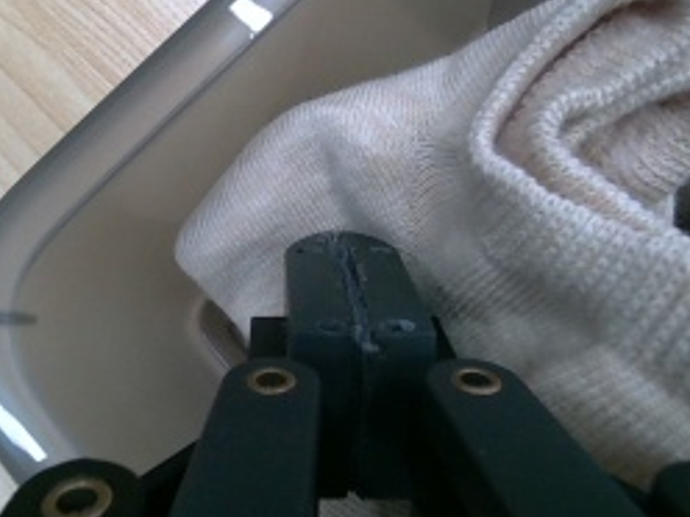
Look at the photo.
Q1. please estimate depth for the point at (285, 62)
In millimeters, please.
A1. Looks like 94 millimeters.

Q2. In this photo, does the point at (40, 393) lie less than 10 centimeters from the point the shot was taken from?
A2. Yes.

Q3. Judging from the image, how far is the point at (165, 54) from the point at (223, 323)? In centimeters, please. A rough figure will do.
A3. ~9 centimeters

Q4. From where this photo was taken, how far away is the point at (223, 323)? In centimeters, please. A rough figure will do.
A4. Maybe 15 centimeters.

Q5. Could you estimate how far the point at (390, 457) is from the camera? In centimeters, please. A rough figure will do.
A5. Somewhere near 8 centimeters.

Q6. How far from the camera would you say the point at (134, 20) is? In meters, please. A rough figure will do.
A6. Depth: 0.17 meters.

